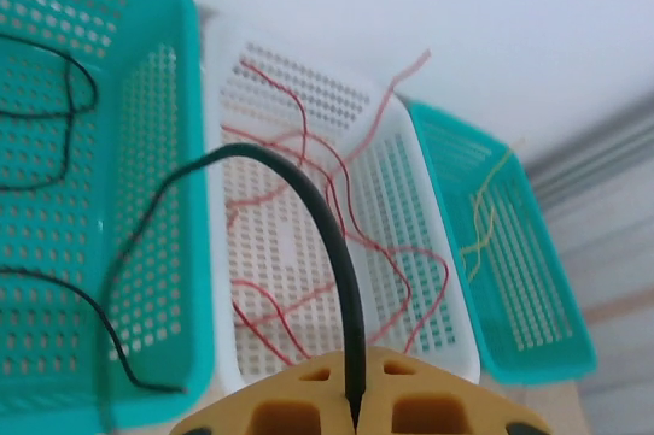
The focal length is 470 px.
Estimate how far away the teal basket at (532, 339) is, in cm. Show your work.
True size ≈ 35.1 cm
Edges: (472, 128), (545, 383)
Size in pixels = sqrt((545 - 472)^2 + (383 - 128)^2) = 265 px
Depth = focal length * true size / size in pixels = 470 * 35.1 / 265 = 62.3 cm
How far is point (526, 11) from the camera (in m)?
0.618
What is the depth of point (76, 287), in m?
0.333
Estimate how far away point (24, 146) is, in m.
0.353
